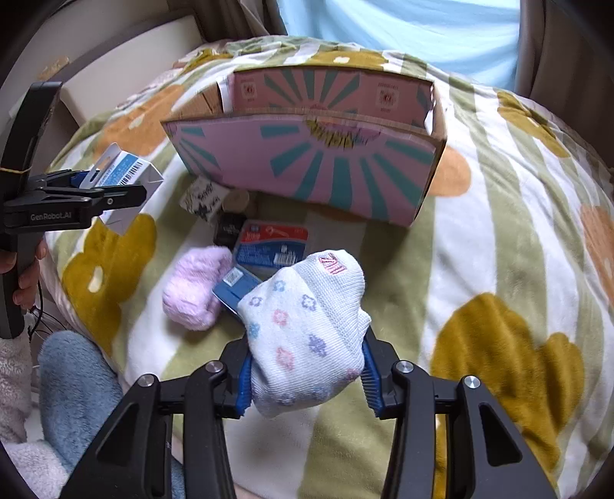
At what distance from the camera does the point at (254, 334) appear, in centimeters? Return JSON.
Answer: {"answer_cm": 8.6}
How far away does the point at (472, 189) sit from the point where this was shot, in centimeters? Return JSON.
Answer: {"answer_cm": 21.9}
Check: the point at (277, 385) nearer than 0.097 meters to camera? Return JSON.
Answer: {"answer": true}
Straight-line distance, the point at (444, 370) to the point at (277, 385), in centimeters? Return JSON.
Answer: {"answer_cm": 14.7}
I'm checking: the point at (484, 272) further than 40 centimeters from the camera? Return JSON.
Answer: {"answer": false}
